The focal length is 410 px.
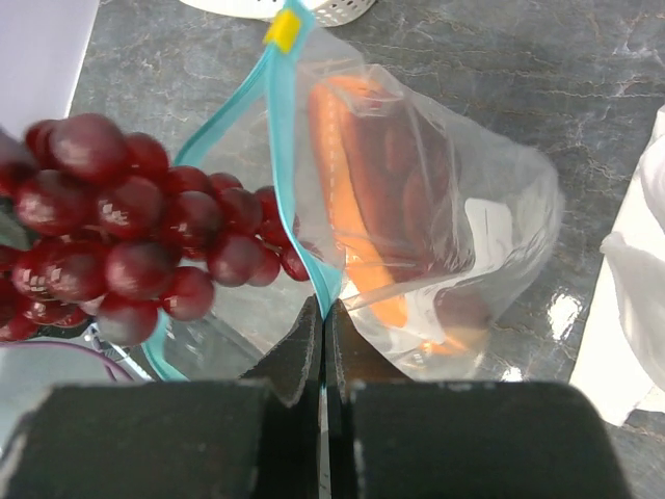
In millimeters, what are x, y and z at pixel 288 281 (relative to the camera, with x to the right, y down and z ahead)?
(-46, 33, 442)

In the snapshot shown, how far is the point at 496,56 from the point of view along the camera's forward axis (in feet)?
1.127

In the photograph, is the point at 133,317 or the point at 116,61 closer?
the point at 133,317

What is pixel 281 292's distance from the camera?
17.61 inches

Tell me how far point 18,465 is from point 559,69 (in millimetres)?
394

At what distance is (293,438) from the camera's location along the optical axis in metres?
0.049

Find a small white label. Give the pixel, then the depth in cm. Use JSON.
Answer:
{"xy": [488, 222], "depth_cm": 33.2}

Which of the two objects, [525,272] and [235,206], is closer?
[235,206]

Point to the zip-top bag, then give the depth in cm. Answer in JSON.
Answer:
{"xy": [499, 156], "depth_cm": 34.1}

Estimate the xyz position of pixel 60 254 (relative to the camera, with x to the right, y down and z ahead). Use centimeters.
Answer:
(-8.5, 0.1, 12.6)

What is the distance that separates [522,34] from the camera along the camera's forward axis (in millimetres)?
334

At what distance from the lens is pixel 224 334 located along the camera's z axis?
48.5 cm

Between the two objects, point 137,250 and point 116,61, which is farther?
point 116,61

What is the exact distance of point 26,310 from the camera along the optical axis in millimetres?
150

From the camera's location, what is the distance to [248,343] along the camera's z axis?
0.470 m

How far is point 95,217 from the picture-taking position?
127 mm

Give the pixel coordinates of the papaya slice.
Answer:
(353, 177)

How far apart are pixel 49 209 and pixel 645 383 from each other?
37.9 centimetres

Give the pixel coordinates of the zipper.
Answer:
(278, 136)

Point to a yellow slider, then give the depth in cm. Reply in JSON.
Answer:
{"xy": [282, 31], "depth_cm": 15.3}

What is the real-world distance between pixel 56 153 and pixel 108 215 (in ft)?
0.077

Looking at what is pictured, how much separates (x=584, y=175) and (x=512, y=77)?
0.329 feet
